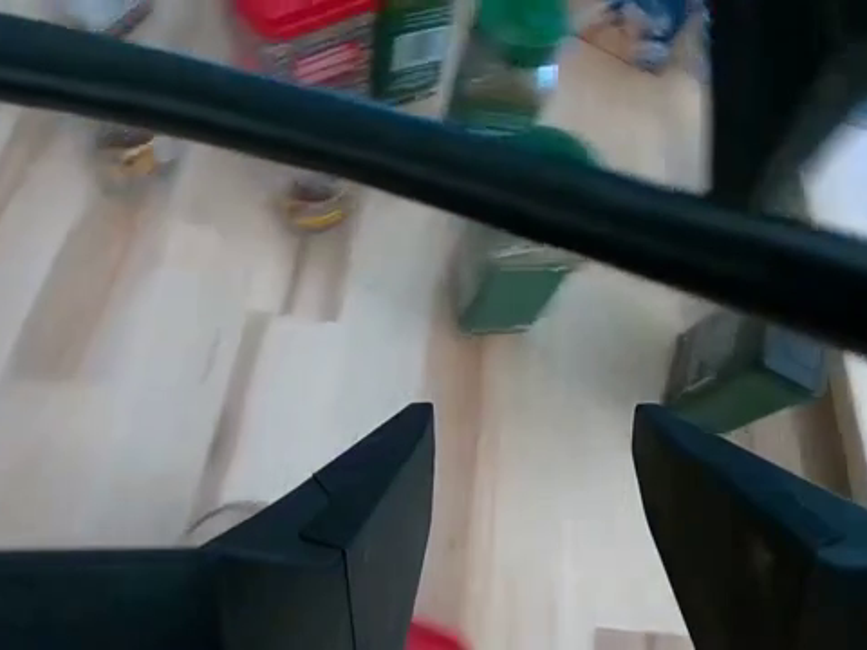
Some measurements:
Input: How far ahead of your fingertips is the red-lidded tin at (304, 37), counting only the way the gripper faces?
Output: approximately 7.9 inches
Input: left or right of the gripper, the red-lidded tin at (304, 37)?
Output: left
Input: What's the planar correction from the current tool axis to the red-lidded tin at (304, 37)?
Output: 3.7 inches to the left; 3.4 inches up
